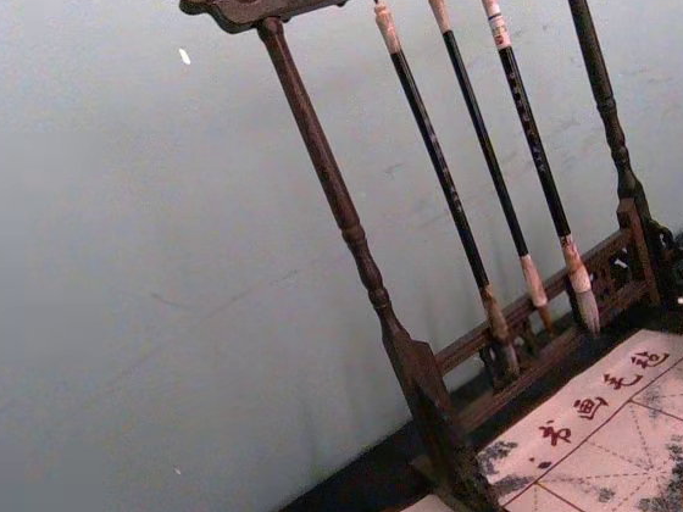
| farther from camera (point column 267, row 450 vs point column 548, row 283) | point column 267, row 450 |
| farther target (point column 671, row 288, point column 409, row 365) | point column 671, row 288 |
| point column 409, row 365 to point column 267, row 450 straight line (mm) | 179 |
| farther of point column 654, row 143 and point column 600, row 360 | point column 654, row 143 |
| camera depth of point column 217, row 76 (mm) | 334 |
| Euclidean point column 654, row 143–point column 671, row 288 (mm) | 226 |
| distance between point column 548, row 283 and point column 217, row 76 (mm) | 265 |
